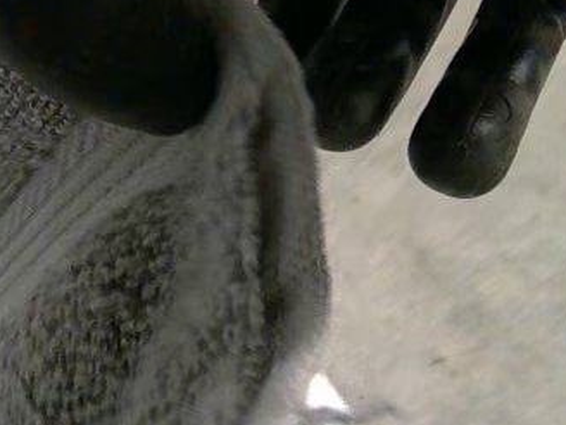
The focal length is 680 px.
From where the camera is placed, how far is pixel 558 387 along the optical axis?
635 millimetres

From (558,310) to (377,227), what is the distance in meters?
0.183

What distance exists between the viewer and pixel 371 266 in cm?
69.5

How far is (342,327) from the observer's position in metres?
0.709

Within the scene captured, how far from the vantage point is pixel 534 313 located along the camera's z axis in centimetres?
64.0

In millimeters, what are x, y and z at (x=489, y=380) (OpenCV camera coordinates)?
(196, 160, 658)

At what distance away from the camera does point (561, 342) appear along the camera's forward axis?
2.075ft

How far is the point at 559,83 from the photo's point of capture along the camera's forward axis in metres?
0.623

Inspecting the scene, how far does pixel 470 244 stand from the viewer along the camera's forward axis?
0.659m

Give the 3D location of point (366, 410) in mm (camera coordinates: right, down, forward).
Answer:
(85, 202, 702)

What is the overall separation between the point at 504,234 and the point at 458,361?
0.132m

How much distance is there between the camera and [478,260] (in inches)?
25.84

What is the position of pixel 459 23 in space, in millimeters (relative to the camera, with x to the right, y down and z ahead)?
(166, -178, 644)

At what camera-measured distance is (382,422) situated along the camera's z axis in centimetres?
69.6

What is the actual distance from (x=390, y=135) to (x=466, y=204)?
0.327 feet

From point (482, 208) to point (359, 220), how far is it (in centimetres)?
12.0
